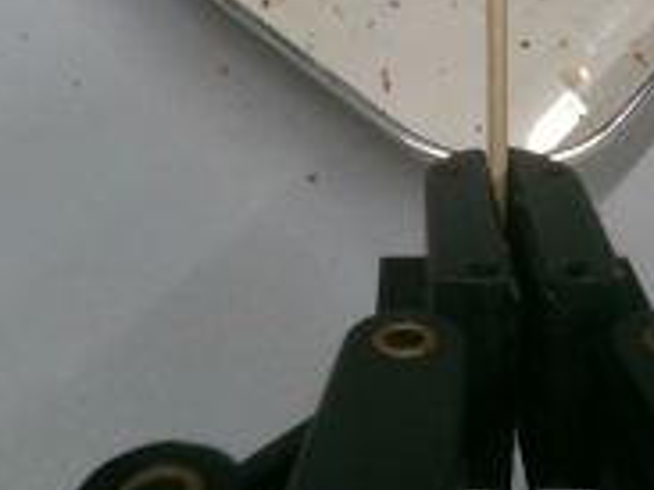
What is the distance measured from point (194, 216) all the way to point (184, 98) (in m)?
0.03

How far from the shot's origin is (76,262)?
0.15 meters

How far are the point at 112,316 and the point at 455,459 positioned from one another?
0.10 metres

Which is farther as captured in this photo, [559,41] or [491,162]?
[559,41]

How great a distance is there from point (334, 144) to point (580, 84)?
0.179 feet

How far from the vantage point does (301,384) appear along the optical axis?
139mm

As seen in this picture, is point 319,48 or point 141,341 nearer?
point 141,341

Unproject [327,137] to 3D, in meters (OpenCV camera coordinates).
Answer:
(0.000, -0.022, 0.159)

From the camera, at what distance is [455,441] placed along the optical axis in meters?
0.06

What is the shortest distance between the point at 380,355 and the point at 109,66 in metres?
0.12

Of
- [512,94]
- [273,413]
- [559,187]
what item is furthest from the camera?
[512,94]

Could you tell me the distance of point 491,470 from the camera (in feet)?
0.26

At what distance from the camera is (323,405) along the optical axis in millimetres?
64

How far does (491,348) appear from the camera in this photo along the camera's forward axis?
7.7cm

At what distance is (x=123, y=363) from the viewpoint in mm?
142

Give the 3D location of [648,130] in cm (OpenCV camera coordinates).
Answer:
(6.8, -2.4, 15.7)

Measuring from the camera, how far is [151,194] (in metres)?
0.16

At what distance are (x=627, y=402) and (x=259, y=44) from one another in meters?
0.13

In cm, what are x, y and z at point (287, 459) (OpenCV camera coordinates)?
(-0.3, 1.8, 6.9)

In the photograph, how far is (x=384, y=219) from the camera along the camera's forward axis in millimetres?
151

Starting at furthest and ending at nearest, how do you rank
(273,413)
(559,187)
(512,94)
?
(512,94), (273,413), (559,187)

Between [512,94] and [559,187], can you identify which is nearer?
[559,187]

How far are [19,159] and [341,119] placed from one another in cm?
6.4
